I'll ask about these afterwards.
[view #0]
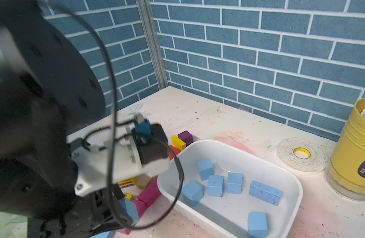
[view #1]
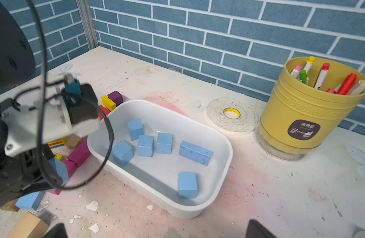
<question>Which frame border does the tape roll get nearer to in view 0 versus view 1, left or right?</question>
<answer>Right</answer>
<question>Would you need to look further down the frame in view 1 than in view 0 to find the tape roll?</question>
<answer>No</answer>
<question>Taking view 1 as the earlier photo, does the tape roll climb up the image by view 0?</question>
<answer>No</answer>
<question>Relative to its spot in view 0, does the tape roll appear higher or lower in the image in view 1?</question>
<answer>Higher</answer>
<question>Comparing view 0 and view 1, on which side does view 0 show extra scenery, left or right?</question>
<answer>Left</answer>
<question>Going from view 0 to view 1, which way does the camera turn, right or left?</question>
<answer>Right</answer>
